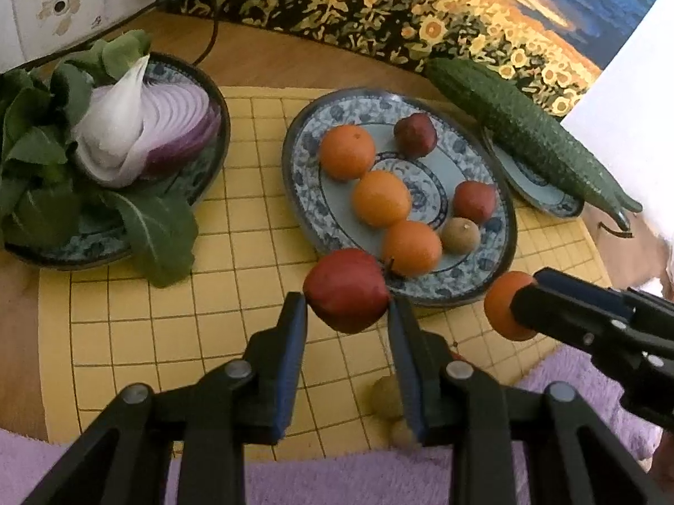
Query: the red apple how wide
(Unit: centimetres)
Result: 2.7 cm
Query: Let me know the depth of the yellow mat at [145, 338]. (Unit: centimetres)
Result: 14.0 cm
